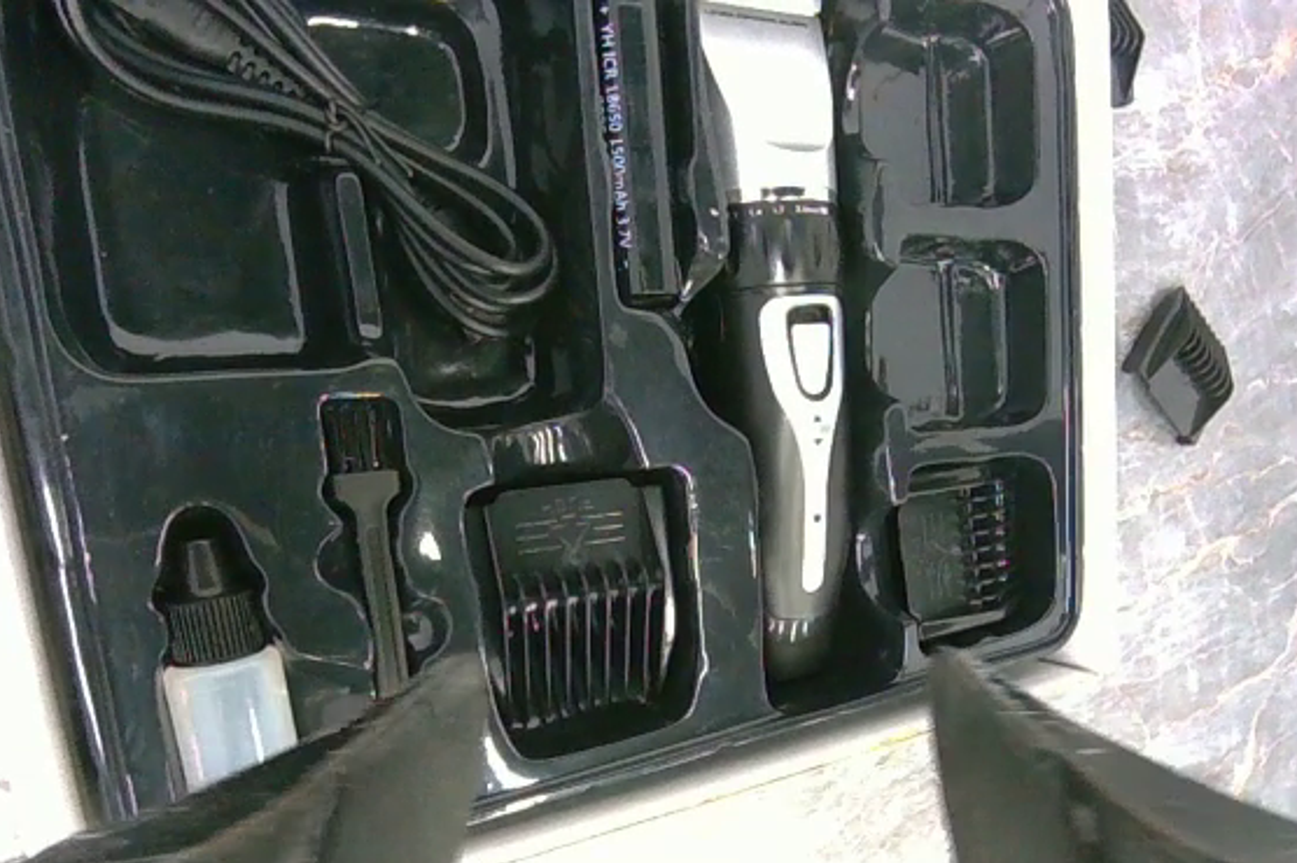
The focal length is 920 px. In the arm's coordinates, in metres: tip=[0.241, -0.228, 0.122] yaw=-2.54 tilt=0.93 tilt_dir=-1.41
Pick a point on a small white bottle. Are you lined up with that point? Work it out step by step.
Small white bottle: at (227, 698)
Spot straight below the gripper: (565, 629)
Gap right in the picture ≈ -0.068 m
Gap up in the picture ≈ -0.008 m
Picture right, in the arm's axes = (cos(yaw), sin(yaw)) = (cos(-2.54), sin(-2.54)) = (-0.824, -0.566)
Picture up, in the arm's axes = (-sin(yaw), cos(yaw)) = (0.566, -0.824)
Move = gap right × picture right + gap up × picture up = -0.068 × (-0.824, -0.566) + (-0.008) × (0.566, -0.824) = (0.052, 0.045) m
Target = tip + move = (0.241, -0.228) + (0.052, 0.045) = (0.293, -0.183) m
Length of the move = √(0.052² + 0.045²) = 0.069 m
Lined up (within 0.02 m)? 0.069 ≥ 0.02, so no
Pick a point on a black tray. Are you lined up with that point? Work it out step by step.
Black tray: at (185, 281)
Spot straight below the gripper: (565, 629)
Gap right in the picture ≈ -0.073 m
Gap up in the picture ≈ 0.076 m
Picture right, in the arm's axes = (cos(yaw), sin(yaw)) = (cos(-2.54), sin(-2.54)) = (-0.824, -0.566)
Picture up, in the arm's axes = (-sin(yaw), cos(yaw)) = (0.566, -0.824)
Move = gap right × picture right + gap up × picture up = -0.073 × (-0.824, -0.566) + 0.076 × (0.566, -0.824) = (0.103, -0.021) m
Target = tip + move = (0.241, -0.228) + (0.103, -0.021) = (0.344, -0.249) m
Length of the move = √(0.103² + (-0.021)²) = 0.105 m
Lined up (within 0.02 m)? 0.105 ≥ 0.02, so no
